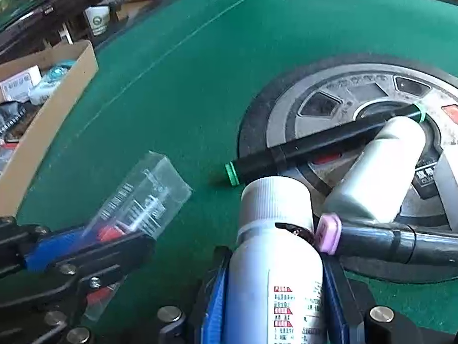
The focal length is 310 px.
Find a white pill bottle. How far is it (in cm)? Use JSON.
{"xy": [274, 332], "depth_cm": 8.3}
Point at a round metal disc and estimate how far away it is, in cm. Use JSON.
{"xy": [324, 94], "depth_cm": 25.3}
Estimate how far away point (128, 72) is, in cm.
31.9
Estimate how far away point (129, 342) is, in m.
0.065
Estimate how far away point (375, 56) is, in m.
0.292
